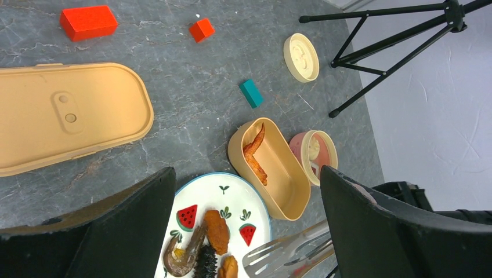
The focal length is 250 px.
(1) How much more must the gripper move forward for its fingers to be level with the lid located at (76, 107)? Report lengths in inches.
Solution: about 4.8 inches
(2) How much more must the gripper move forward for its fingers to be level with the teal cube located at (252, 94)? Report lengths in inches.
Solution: about 10.9 inches
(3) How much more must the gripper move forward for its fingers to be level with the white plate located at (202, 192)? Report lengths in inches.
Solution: about 3.5 inches
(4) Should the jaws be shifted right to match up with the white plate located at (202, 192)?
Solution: no
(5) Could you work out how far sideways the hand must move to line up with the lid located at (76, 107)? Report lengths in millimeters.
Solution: left 189 millimeters
